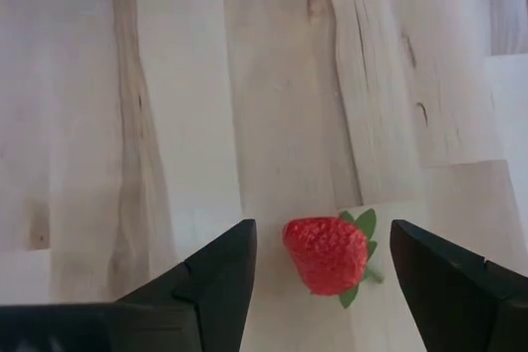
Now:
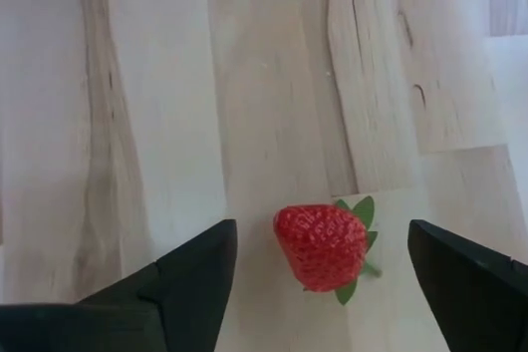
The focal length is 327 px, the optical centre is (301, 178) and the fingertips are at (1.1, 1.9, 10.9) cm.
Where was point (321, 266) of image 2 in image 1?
[325, 273]
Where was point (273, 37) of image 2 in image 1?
[285, 61]
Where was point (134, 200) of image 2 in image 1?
[161, 209]
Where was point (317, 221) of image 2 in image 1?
[321, 233]
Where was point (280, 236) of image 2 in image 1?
[288, 246]
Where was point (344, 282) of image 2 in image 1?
[346, 287]
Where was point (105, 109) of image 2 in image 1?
[135, 127]
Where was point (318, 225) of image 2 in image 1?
[322, 236]
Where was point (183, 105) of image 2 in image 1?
[204, 124]
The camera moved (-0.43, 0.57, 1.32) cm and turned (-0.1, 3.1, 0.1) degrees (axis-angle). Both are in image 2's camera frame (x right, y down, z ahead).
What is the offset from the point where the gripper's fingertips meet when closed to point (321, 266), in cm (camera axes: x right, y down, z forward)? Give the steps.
Same point in image 1: (325, 273)
Lens distortion: small
With the camera's turn undone = (325, 273) rotated by (0.1, -3.1, -0.1) degrees = (307, 272)
Shift in x = 307 − 321 = -14 px
Pixels from centre = 307 − 301 = 6 px
Depth = (focal length × move right − pixels from centre × move ahead) / shift = (327 × (-0.43) − 6 × 1.32) / (-14) = (-140.61 − 7.92) / (-14) = -148.53 / (-14) = 10.6 cm
Right of the camera = (x − centre x) × depth / focal length = (321 − 301) × 10.6 / 327 = 0.6 cm
Down from the camera = (y − centre y) × depth / focal length = (266 − 178) × 10.6 / 327 = 2.9 cm
From the fingertips = (right, down, depth) − fingertips = (0.6, 2.9, 10.6) − (1.1, 1.9, 10.9) = (-0.5, 1.0, -0.3) cm
Is that point where the fingertips would close? yes
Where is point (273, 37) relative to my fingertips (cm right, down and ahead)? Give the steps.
Same point in image 1: (285, 61)
Lens distortion: small
With the camera's turn undone = (285, 61) rotated by (0.1, -3.1, -0.1) degrees = (267, 60)
Shift in y = 60 − 37 = 23 px
Pixels from centre = 60 − 178 = -118 px
Depth = (focal length × move down − pixels from centre × move ahead) / shift = (327 × 0.57 − (-118) × 1.32) / 23 = (186.39 − (-155.76)) / 23 = 342.15 / 23 = 14.9 cm
Right of the camera = (x − centre x) × depth / focal length = (273 − 301) × 14.9 / 327 = -1.3 cm
Down from the camera = (y − centre y) × depth / focal length = (37 − 178) × 14.9 / 327 = -6.4 cm
From the fingertips = (right, down, depth) − fingertips = (-1.3, -6.4, 14.9) − (1.1, 1.9, 10.9) = (-2.4, -8.3, 4.0) cm
Is that point where the fingertips would close? no
